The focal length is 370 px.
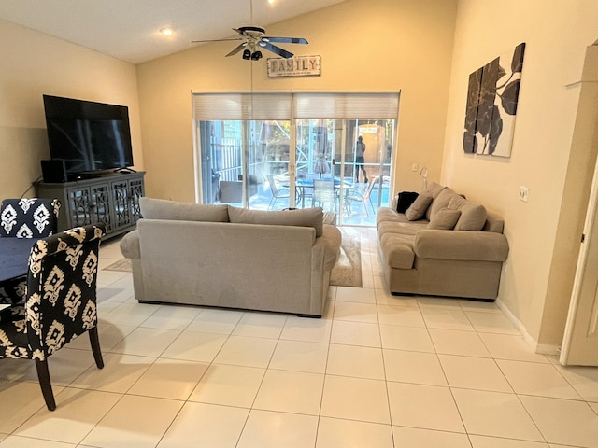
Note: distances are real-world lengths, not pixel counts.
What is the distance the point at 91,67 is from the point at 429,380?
19.5ft

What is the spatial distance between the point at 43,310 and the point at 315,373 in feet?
5.30

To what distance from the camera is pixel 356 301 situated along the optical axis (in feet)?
11.5

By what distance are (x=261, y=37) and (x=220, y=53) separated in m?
2.94

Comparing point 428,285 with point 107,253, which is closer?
point 428,285

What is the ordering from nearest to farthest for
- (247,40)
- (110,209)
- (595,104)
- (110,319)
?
(595,104)
(110,319)
(247,40)
(110,209)

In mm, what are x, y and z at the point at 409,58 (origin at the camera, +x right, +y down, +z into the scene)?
(1768, -2648, 5859)

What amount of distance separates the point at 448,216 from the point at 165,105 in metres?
5.29

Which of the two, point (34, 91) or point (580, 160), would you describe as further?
point (34, 91)

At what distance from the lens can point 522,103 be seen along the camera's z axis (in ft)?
10.5

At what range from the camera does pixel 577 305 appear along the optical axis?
242cm

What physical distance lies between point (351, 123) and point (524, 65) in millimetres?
3314

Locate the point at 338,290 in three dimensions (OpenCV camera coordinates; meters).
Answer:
(0.41, 0.68, 3.74)

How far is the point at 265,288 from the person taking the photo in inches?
123

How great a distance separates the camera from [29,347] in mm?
1967

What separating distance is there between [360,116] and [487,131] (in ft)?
8.51

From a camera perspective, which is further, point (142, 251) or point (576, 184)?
point (142, 251)

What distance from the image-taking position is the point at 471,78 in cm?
464

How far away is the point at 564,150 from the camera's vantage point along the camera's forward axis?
8.06 feet

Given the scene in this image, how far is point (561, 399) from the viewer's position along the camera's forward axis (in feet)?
7.20

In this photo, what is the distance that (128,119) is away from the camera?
592cm

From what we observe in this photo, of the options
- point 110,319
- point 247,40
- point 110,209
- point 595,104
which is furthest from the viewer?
point 110,209

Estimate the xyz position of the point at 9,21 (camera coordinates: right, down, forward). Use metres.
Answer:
(-3.19, -2.24, 4.04)
